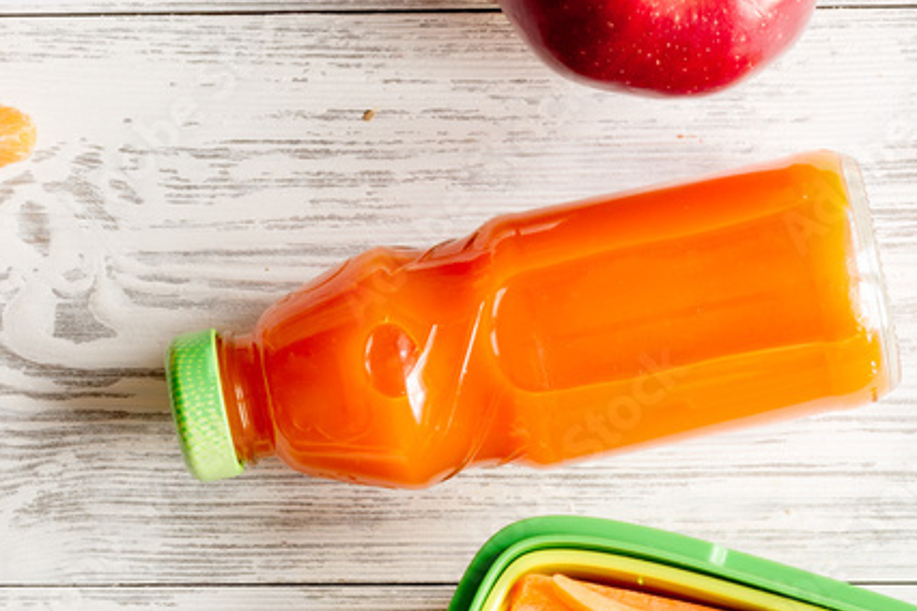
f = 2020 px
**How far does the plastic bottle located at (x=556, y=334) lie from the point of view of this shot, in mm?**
456 millimeters

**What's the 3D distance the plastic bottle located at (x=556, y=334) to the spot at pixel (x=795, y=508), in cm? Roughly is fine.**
8 centimeters

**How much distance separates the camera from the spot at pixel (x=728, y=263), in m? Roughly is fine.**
0.45 meters

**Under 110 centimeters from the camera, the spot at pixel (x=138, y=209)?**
yes

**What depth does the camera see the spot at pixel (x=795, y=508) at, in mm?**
489 millimeters

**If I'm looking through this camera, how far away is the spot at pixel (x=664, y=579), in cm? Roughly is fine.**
46 centimeters

